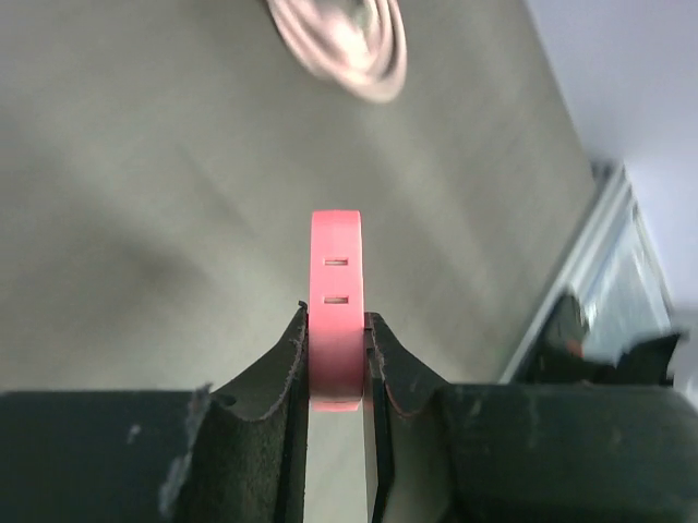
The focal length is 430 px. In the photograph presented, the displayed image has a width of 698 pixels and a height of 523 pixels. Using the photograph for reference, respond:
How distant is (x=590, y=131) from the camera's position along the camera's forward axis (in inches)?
21.79

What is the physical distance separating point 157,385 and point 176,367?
1.3cm

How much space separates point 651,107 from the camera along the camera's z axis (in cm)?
49.4

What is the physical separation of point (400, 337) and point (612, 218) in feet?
1.254

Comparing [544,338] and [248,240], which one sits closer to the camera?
[248,240]

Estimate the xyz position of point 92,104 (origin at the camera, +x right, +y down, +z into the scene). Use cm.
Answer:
(-12.7, -7.9, 20.9)

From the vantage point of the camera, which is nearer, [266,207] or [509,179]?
[266,207]

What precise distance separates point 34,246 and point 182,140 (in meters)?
0.090

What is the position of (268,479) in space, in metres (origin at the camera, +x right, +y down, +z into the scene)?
(-0.013, 0.035, 0.070)

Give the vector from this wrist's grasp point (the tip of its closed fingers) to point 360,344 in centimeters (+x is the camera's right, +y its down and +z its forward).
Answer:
(0.6, 0.5, -2.7)

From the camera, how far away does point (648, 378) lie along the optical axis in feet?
1.081

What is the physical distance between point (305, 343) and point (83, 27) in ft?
0.657

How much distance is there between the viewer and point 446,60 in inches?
14.15

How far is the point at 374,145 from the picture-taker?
315 millimetres

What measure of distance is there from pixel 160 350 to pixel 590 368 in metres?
0.367

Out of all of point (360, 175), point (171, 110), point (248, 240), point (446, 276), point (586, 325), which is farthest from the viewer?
point (586, 325)

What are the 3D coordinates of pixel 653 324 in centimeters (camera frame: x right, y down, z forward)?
(44.9, 8.9, 62.6)

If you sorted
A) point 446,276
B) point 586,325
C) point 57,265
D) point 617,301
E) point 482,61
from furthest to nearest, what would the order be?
1. point 617,301
2. point 586,325
3. point 482,61
4. point 446,276
5. point 57,265

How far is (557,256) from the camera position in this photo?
47.2 centimetres

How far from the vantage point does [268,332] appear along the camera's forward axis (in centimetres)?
26.8

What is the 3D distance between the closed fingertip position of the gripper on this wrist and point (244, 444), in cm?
9.8

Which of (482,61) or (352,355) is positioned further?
(482,61)

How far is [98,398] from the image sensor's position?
0.110 feet

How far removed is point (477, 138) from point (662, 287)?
467 mm

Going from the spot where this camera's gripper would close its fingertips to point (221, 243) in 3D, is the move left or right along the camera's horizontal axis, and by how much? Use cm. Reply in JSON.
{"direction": "left", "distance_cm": 7.1}

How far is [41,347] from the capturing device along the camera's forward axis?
0.653ft

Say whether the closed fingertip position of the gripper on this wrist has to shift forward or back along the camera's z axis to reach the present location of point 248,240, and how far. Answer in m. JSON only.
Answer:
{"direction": "forward", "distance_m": 0.109}
